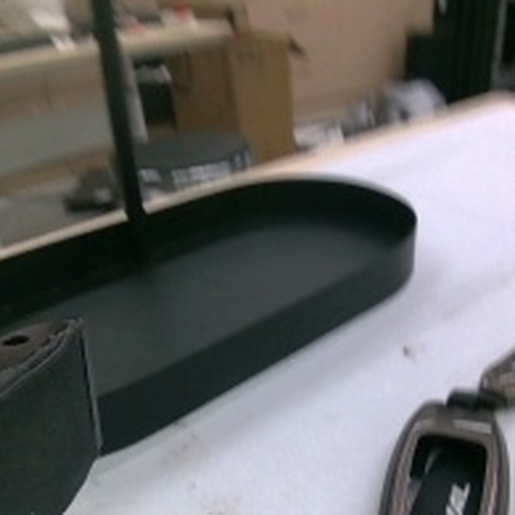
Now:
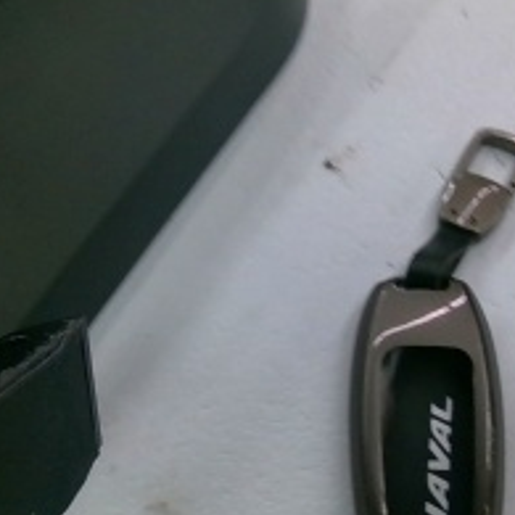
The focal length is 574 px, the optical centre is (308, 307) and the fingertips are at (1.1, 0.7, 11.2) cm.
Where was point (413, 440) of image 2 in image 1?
[433, 505]
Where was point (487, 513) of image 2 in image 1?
out of view
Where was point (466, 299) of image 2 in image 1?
[491, 424]
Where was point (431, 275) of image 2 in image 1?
[466, 395]
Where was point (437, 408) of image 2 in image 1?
[457, 487]
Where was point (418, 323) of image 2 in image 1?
[450, 423]
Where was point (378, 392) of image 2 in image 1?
[410, 463]
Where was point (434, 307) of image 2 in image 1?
[464, 417]
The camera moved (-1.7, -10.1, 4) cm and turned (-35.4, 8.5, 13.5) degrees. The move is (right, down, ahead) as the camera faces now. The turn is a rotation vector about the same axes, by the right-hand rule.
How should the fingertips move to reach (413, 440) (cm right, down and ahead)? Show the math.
Same point in image 1: (433, 505)
Lens distortion: small
With the camera's turn undone = (433, 505) rotated by (35.4, -8.5, -13.5) degrees = (343, 117)
Parallax in y = 117 - 440 = -323 px
Pixels from centre = 117 - 307 = -190 px
Depth = (focal length * move down - pixels from centre * move ahead) / parallax = (574 * (-10.1) - (-190) * 4) / (-323) = (-5797.4 - (-760)) / (-323) = -5037.4 / (-323) = 15.6 cm
Right of the camera = (x - centre x) * depth / focal length = (413 - 308) * 15.6 / 574 = 2.9 cm
Down from the camera = (y - centre y) * depth / focal length = (440 - 307) * 15.6 / 574 = 3.6 cm
From the fingertips = (right, down, depth) - fingertips = (2.9, 3.6, 15.6) - (1.1, 0.7, 11.2) = (1.8, 2.9, 4.4) cm
If I closed now, would that point be between the fingertips? no
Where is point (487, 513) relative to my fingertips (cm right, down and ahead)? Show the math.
Same point in image 1: out of view, so can't triangulate
Depth by eye: about 14.4 cm
Right of the camera = (x - centre x) * depth / focal length = (487 - 308) * 14.4 / 574 = 4.5 cm
Down from the camera = (y - centre y) * depth / focal length = (513 - 307) * 14.4 / 574 = 5.2 cm
From the fingertips = (right, down, depth) - fingertips = (4.5, 5.2, 14.4) - (1.1, 0.7, 11.2) = (3.4, 4.5, 3.2) cm
If I closed now, would that point be between the fingertips? no
